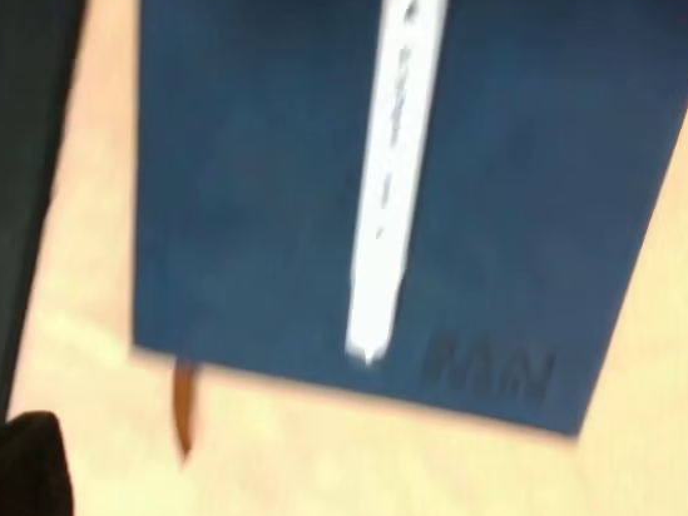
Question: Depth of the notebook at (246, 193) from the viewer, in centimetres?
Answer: Somewhere near 24 cm.

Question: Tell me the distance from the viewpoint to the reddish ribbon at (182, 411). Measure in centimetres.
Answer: Its depth is about 29 cm.

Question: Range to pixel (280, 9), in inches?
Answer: It's 8 in away.

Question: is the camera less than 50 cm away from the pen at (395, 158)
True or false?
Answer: true

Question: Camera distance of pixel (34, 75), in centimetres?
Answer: It's about 24 cm away.

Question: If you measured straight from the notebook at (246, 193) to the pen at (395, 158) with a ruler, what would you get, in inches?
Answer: That's roughly 2 in.

